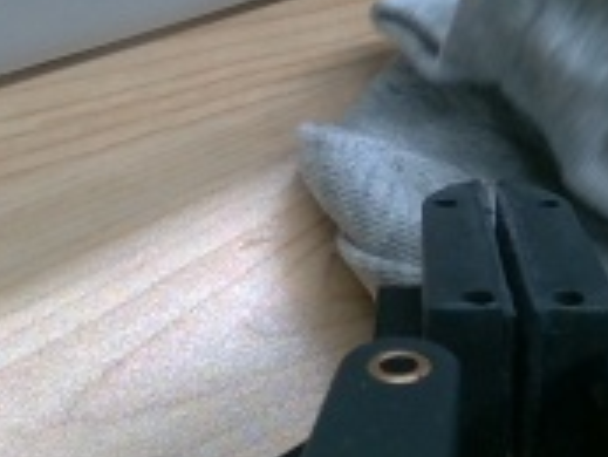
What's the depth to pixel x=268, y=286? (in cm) 13.7
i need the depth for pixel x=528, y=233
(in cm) 9.1
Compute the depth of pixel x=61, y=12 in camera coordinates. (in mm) 147
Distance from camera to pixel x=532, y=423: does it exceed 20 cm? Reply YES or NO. NO
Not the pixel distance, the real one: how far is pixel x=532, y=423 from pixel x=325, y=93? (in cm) 10.6
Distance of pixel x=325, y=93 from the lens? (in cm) 16.7
